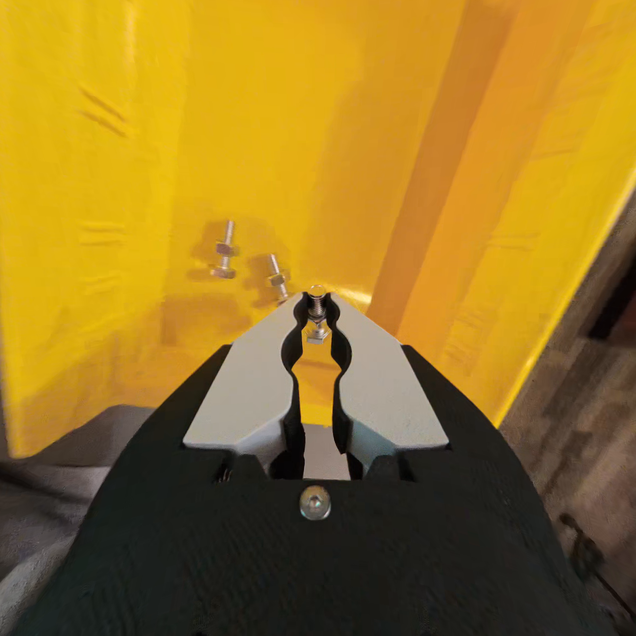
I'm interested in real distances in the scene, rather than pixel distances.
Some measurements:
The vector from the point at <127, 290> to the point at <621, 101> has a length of 9.5 inches.
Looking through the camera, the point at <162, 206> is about 6.3 inches away.
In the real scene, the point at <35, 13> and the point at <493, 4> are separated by 9.0 inches, point to point.
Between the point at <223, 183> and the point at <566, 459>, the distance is 80.6 inches.
